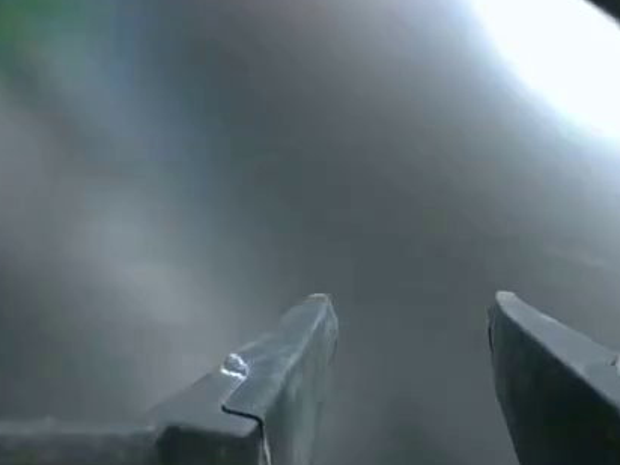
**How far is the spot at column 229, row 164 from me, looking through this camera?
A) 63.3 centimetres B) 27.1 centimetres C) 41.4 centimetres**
B) 27.1 centimetres

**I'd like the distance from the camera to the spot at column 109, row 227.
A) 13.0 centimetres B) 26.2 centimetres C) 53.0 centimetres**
B) 26.2 centimetres

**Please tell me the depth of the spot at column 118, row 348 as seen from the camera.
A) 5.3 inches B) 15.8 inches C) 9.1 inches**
C) 9.1 inches

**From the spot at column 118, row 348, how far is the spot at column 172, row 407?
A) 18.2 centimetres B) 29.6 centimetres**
A) 18.2 centimetres

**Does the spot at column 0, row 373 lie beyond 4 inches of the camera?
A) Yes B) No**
A) Yes

